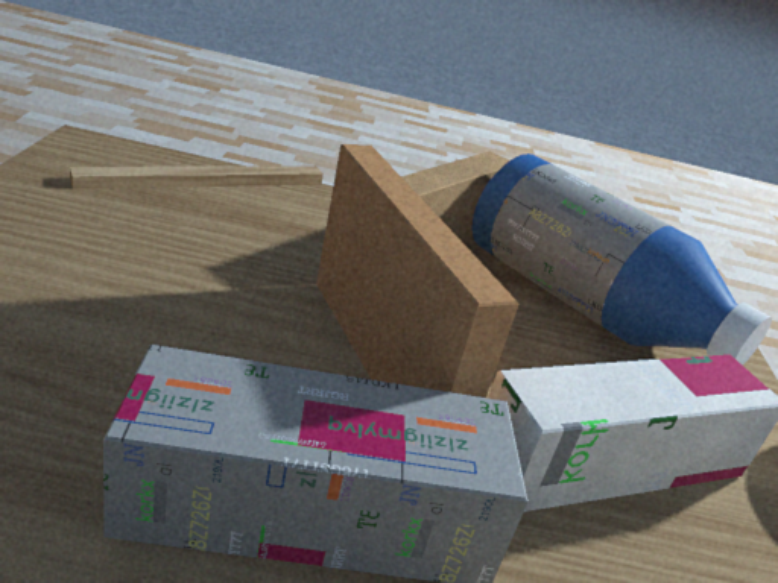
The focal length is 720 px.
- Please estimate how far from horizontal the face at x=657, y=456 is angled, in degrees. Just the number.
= 90
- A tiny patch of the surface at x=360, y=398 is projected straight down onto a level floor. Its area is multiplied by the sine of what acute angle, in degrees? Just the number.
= 90
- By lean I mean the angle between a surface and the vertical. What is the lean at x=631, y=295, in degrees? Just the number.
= 9
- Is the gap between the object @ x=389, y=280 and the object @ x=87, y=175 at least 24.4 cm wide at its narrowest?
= no
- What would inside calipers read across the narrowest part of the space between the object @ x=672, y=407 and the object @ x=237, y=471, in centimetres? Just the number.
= 0.5
